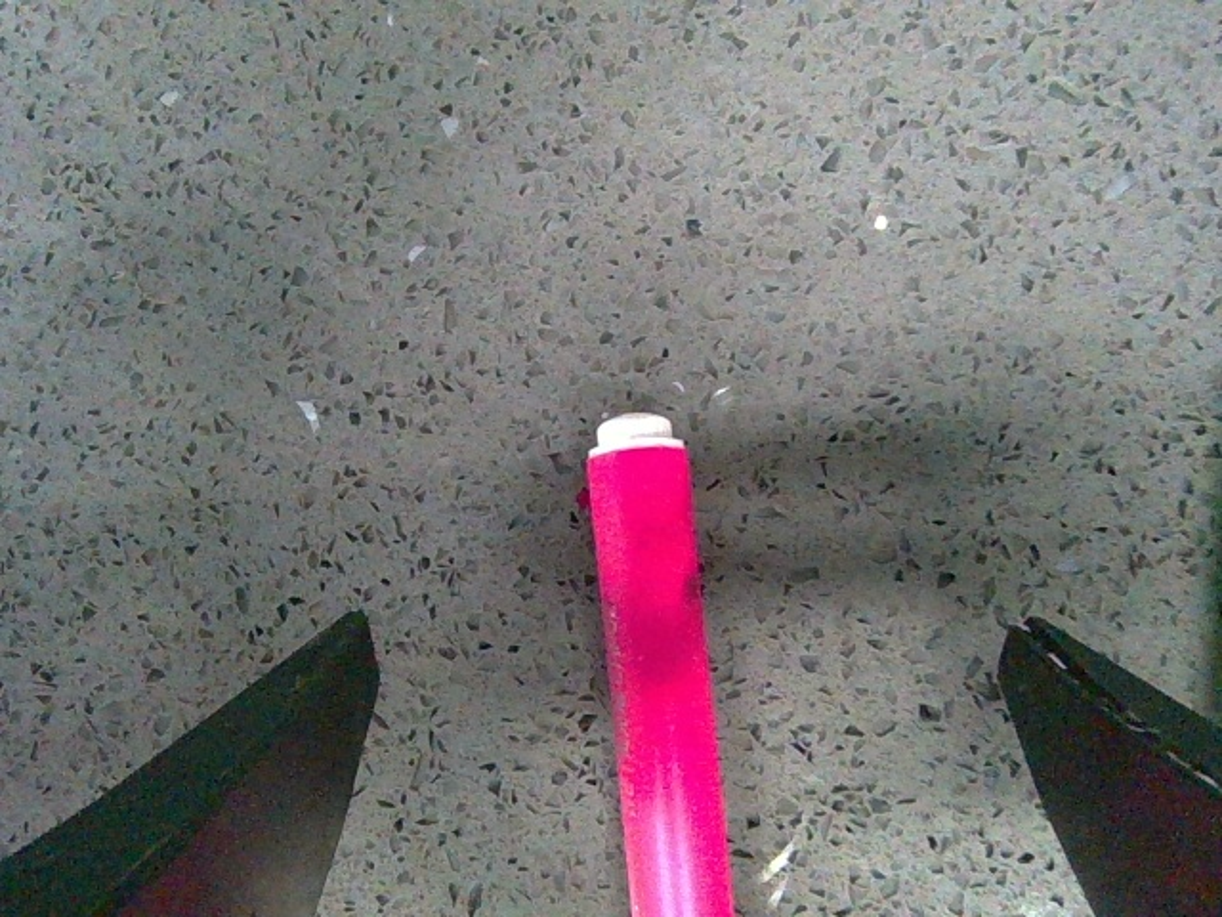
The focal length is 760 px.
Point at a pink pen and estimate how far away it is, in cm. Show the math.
Position in the image: (661, 667)
Edges: (607, 672), (706, 662)
Apparent span = √((706 - 607)² + (672 - 662)²) = 100 px
True span ≈ 1.4 cm
Depth = focal length · true span / apparent span = 760 · 1.4 / 100 = 10.6 cm
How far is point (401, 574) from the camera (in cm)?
12.5
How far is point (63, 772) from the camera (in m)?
0.129
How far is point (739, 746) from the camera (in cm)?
11.7
